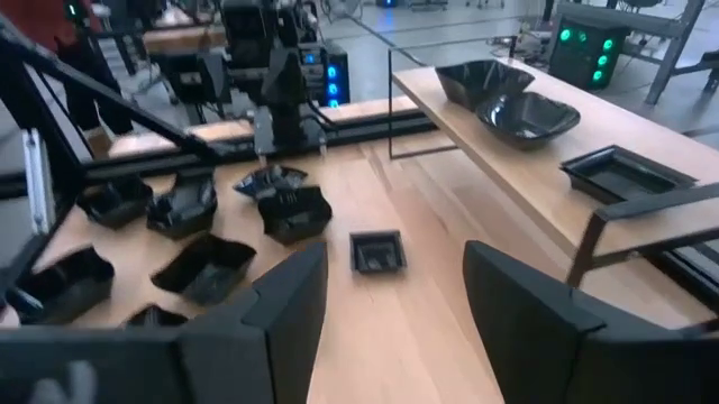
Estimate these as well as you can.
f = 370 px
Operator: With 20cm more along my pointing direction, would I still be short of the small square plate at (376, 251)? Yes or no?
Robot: yes
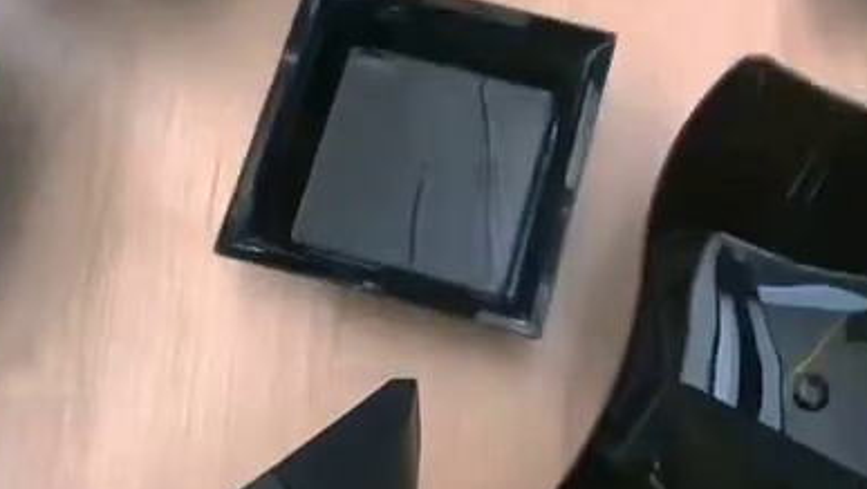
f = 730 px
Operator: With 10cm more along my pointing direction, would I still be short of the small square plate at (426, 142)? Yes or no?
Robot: no
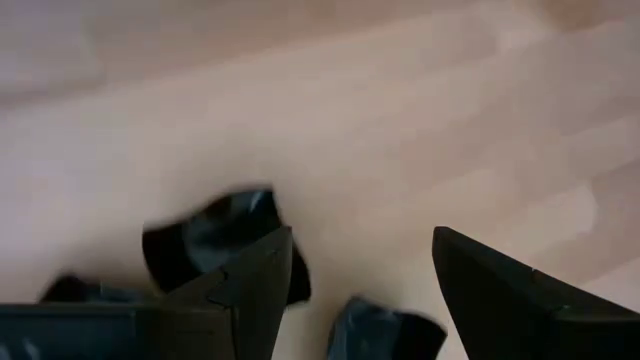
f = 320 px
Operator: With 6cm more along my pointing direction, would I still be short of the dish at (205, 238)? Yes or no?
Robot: yes
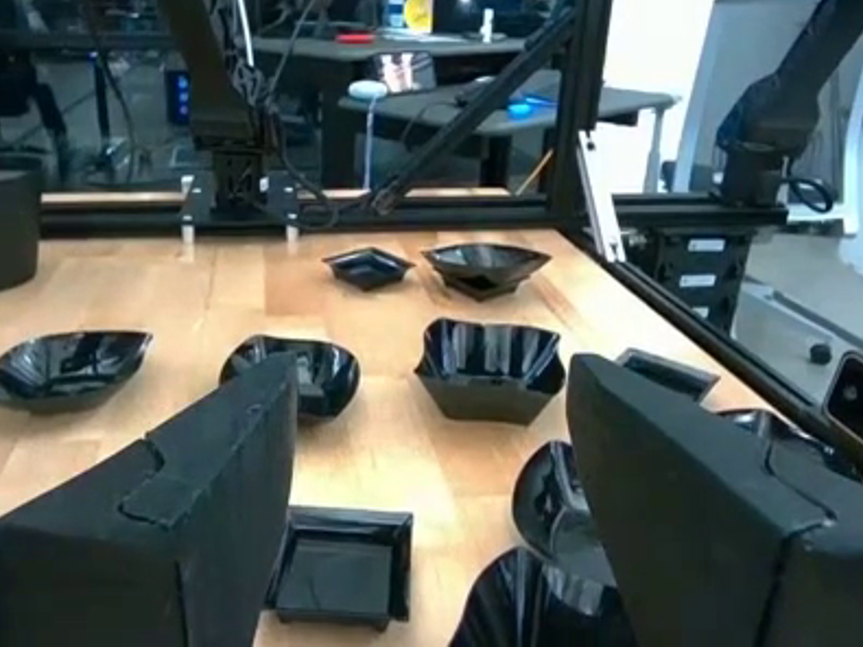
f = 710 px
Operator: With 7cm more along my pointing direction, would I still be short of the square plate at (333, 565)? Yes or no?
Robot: yes
